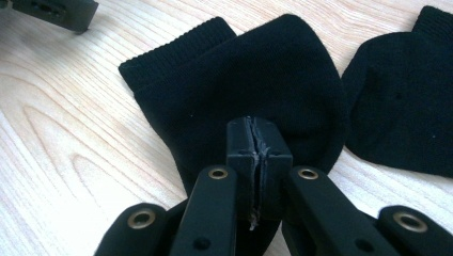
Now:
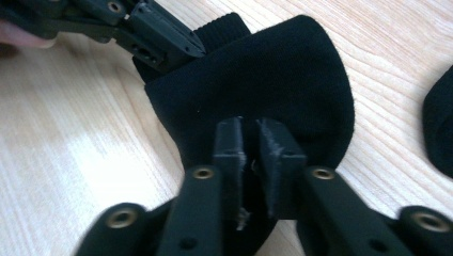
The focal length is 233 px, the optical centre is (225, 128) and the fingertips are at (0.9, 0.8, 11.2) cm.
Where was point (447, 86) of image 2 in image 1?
[352, 74]
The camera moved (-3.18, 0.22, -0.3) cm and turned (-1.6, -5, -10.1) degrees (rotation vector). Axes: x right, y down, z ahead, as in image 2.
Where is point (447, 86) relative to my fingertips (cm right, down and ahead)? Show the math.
Same point in image 1: (352, 74)
Lens distortion: small
Corrected for the turn = (352, 74) rotated by (1.6, 5, 10.1) degrees = (389, 90)
Shift in x = 389 - 447 = -58 px
Pixels from centre = 389 - 225 = 164 px
Depth = (focal length · move right - pixels from centre · move ahead) / shift = (233 · (-3.18) - 164 · (-0.3)) / (-58) = (-740.94 - (-49.2)) / (-58) = -691.74 / (-58) = 11.9 cm
Right of the camera = (x - centre x) · depth / focal length = (447 - 225) · 11.9 / 233 = 11.3 cm
Down from the camera = (y - centre y) · depth / focal length = (86 - 128) · 11.9 / 233 = -2.1 cm
From the fingertips = (right, down, depth) - fingertips = (11.3, -2.1, 11.9) - (0.9, 0.8, 11.2) = (10.4, -2.9, 0.7) cm
Would the fingertips close on that exact spot? no
